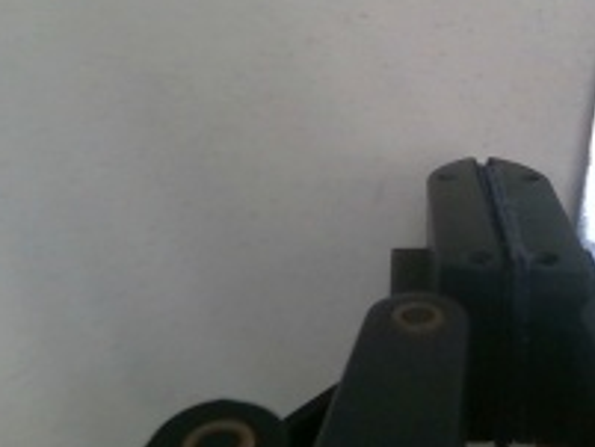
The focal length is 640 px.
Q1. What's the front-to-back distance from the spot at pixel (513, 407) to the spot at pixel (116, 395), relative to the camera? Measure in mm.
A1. 47 millimeters

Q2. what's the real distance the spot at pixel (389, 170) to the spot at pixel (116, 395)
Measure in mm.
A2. 63 millimeters

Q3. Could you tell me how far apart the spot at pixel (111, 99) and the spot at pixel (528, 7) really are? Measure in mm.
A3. 84 millimeters

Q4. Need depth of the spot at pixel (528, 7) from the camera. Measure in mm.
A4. 112 millimeters

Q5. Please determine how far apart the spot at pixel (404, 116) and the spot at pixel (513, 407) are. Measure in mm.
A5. 58 millimeters

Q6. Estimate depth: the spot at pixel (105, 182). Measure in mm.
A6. 133 millimeters

